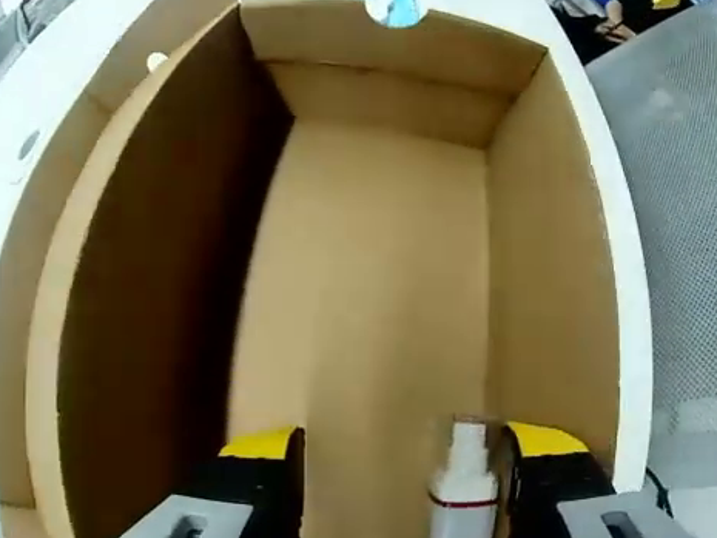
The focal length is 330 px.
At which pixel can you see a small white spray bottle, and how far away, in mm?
(458, 527), 99 mm

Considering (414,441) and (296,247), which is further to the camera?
(296,247)

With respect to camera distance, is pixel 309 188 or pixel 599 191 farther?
pixel 309 188

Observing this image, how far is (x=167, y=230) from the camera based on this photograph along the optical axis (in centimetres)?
11.0

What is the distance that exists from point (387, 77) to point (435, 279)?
0.109m

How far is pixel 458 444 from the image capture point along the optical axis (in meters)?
0.120

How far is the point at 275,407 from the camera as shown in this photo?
0.456ft

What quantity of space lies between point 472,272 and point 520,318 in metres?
0.044

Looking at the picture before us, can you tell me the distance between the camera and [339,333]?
0.151 m

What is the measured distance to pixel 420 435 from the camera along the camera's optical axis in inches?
5.43

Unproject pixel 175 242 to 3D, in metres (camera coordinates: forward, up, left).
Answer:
(0.116, 0.011, 0.074)

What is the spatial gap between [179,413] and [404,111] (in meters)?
0.191

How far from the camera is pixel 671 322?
15.7cm

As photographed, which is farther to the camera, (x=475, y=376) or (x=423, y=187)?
(x=423, y=187)

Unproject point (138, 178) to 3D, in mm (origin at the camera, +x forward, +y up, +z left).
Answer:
(88, 31, 75)

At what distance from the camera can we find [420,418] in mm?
141

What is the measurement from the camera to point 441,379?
147 millimetres

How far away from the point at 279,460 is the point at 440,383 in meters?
0.089
